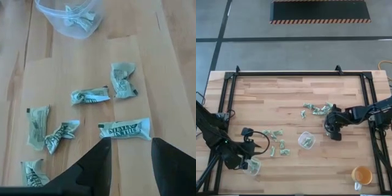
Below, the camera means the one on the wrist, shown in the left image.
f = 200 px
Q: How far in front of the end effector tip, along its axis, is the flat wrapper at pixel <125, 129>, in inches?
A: 4.5
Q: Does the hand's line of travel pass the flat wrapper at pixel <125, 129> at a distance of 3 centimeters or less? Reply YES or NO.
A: NO
